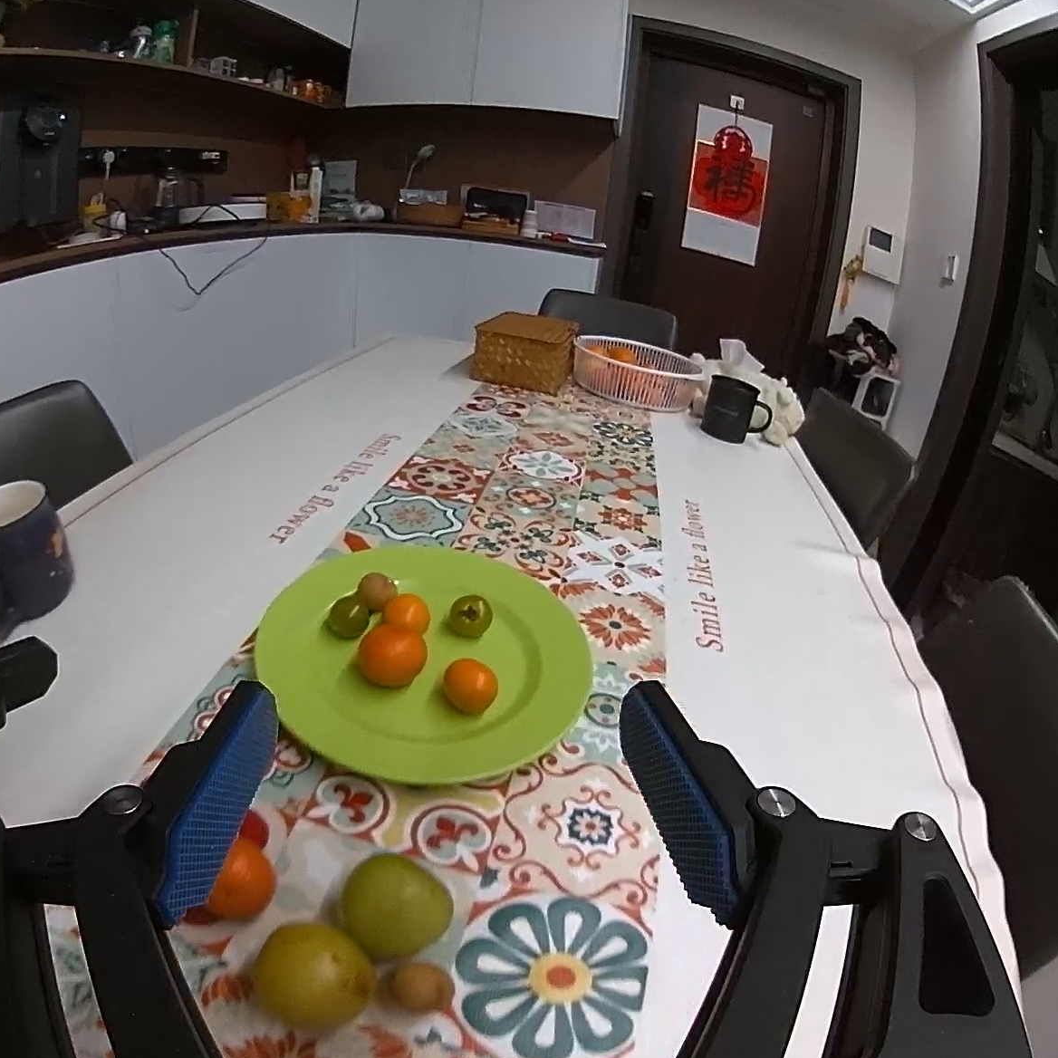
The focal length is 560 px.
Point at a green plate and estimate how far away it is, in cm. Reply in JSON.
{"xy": [407, 734], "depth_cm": 30.8}
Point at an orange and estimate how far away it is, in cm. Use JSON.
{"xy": [392, 656], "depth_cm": 32.4}
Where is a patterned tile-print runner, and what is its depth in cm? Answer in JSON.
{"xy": [543, 852], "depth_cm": 25.3}
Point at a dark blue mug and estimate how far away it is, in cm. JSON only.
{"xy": [20, 562], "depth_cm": 32.1}
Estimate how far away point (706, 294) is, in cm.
203.1
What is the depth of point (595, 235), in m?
1.880
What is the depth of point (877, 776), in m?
0.284
